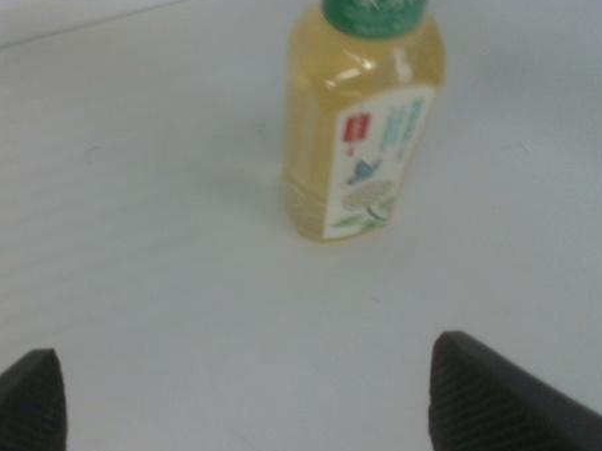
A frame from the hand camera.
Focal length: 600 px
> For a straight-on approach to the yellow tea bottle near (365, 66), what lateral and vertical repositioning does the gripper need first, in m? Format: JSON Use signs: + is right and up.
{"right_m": 0.046, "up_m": 0.048}
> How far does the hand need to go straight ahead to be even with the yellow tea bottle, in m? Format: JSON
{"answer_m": 0.134}
